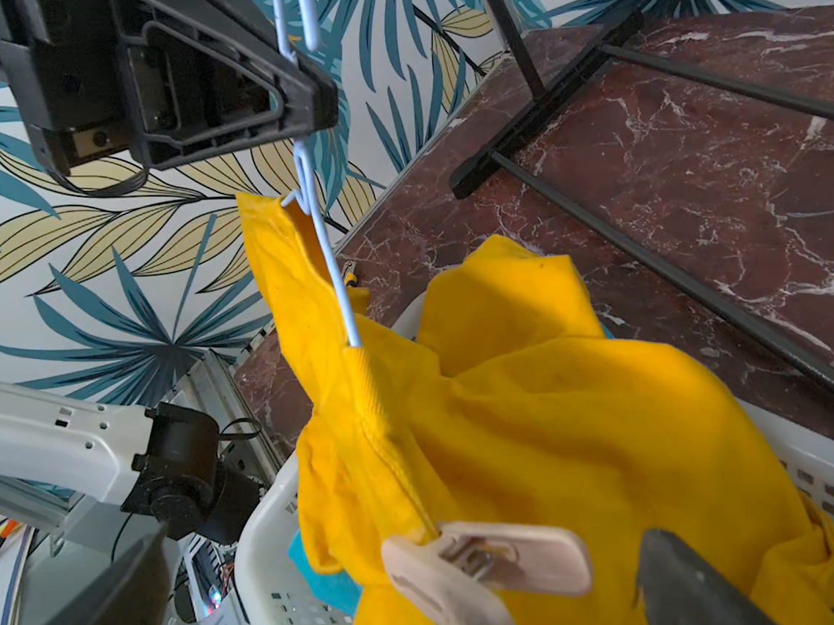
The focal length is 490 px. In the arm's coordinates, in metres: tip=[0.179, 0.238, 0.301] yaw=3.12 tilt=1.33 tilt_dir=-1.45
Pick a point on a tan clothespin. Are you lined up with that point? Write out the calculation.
Tan clothespin: pixel (445, 574)
Spot straight below the gripper: (474, 609)
Gap right in the picture ≈ -0.006 m
Gap up in the picture ≈ 0.007 m
Picture right, in the arm's axes = (cos(yaw), sin(yaw)) = (cos(3.12), sin(3.12)) = (-1.000, 0.022)
Picture up, in the arm's axes = (-sin(yaw), cos(yaw)) = (-0.022, -1.000)
Move = gap right · picture right + gap up · picture up = -0.006 · (-1.000, 0.022) + 0.007 · (-0.022, -1.000) = (0.006, -0.007) m
Goal = tip + move = (0.179, 0.238) + (0.006, -0.007) = (0.185, 0.231) m
Length of the move = √(0.006² + (-0.007)²) = 0.009 m
Lined up (within 0.02 m)? 0.009 < 0.02, so yes
